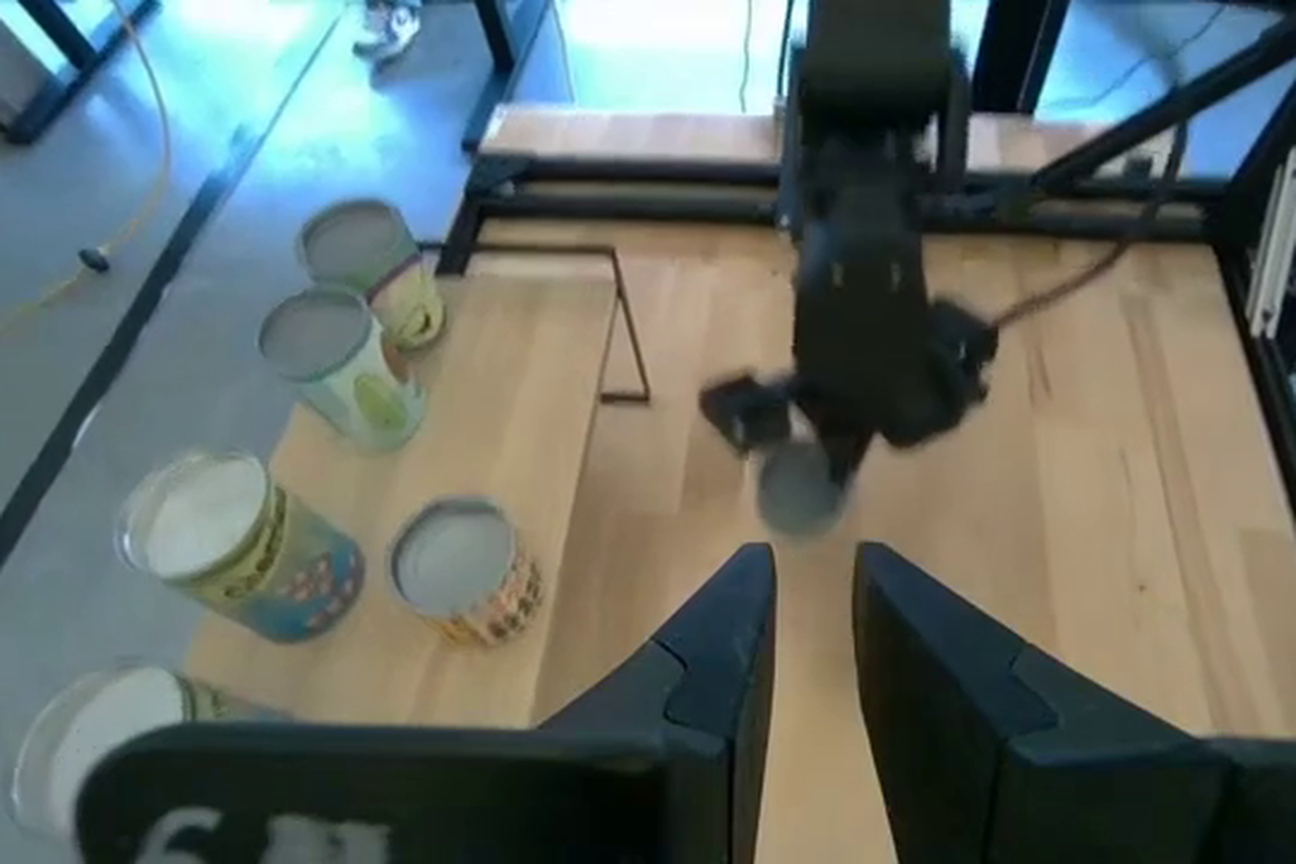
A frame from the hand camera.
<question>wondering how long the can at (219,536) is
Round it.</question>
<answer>12 cm</answer>
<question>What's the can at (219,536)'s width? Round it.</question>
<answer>6 cm</answer>
